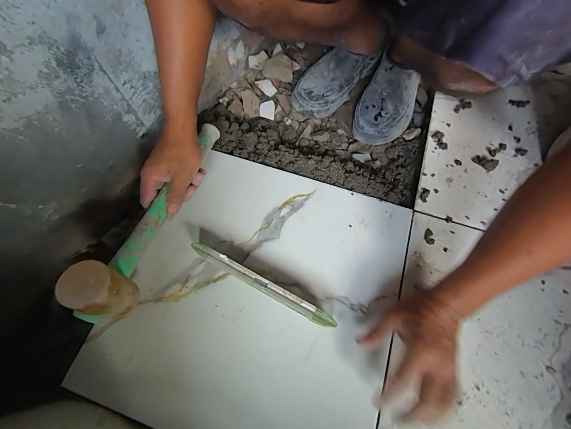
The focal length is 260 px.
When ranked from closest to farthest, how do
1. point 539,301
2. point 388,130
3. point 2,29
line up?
point 2,29 < point 539,301 < point 388,130

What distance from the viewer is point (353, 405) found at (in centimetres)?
33.2

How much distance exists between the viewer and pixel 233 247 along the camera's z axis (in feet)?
1.326

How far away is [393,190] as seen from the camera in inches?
17.94

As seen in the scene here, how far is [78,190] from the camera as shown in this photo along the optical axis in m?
0.386

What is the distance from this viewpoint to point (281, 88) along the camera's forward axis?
57.3 centimetres

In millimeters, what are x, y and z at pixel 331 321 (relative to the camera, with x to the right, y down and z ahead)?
(59, 135, 331)

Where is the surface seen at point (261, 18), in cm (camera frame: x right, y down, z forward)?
(-2.6, -21.5, 28.7)

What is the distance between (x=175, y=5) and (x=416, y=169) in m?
0.437

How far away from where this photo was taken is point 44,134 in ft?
1.021

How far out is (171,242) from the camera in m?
0.409

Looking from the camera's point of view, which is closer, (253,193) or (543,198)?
(543,198)

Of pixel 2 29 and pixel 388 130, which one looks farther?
pixel 388 130

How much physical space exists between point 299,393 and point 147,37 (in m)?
0.525

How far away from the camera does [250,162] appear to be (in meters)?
0.469

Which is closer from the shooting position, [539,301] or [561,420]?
[561,420]

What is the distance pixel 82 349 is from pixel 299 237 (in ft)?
1.115

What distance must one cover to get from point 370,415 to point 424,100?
584 millimetres

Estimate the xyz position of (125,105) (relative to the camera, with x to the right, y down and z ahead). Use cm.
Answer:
(-23.8, -16.2, 38.8)

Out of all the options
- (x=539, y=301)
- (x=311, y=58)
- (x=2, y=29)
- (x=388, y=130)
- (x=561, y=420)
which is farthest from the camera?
(x=311, y=58)

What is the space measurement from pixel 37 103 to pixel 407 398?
0.526 metres

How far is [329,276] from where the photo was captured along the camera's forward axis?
386 mm

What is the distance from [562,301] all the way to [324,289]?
34.6cm
